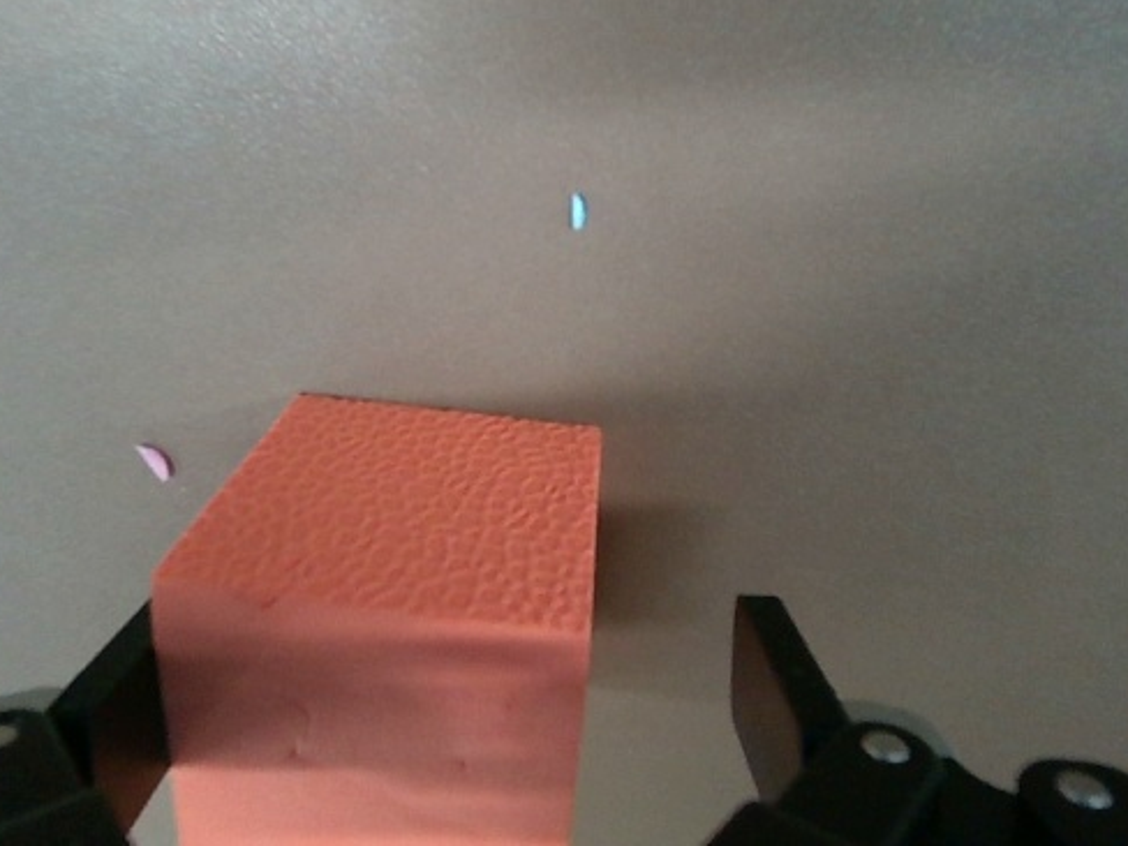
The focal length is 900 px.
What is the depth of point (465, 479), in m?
0.150
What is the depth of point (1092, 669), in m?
0.180
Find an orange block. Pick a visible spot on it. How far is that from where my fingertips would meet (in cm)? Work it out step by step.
Where the fingertips would meet: at (471, 639), depth ≈ 16.4 cm
Orange block: at (373, 604), depth ≈ 11.9 cm
Ahead = object depth - fingertip depth = 11.9 - 16.4 = -4.5 cm
Right of the fingertips ≈ -1.0 cm
Down from the fingertips ≈ -2.2 cm
Total distance = √(ahead² + right² + down²) = √((-4.5)² + (-1.0)² + (-2.2)²) = 5.1 cm
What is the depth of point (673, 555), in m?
0.180
